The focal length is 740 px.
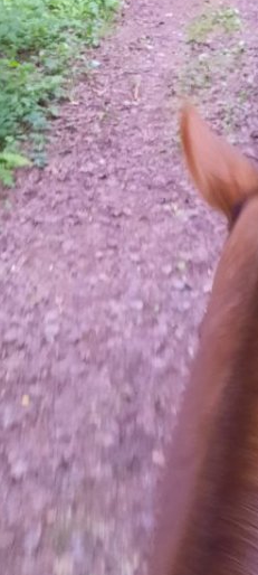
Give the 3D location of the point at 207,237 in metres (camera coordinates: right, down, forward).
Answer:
(0.55, -0.35, 5.20)

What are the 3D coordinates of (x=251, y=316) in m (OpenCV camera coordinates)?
(0.21, 0.05, 1.28)

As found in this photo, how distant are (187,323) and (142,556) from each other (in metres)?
1.58

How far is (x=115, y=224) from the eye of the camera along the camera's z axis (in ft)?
18.0

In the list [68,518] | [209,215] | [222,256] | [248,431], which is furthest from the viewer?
[209,215]

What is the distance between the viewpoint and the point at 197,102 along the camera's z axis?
7131 millimetres

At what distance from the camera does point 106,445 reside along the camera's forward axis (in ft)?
12.2

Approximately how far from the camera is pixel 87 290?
481 cm

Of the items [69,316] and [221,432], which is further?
[69,316]

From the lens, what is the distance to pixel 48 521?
3.38 metres

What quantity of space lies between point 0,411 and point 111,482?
76 centimetres

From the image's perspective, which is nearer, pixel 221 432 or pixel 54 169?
pixel 221 432

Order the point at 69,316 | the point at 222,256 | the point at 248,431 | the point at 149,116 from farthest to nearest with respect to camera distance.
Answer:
the point at 149,116 > the point at 69,316 > the point at 222,256 > the point at 248,431

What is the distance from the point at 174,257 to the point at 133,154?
5.41ft

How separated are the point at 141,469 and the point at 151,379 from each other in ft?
2.02

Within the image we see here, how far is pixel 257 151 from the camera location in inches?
233

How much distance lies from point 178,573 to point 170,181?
16.8ft

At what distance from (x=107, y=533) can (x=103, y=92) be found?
511 centimetres

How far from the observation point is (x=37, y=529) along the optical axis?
132 inches

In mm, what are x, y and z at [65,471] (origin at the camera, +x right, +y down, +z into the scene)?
(-289, 833, 3606)

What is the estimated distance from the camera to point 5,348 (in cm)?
437

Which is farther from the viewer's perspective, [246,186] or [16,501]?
[16,501]

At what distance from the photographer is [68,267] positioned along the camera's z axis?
16.5 ft
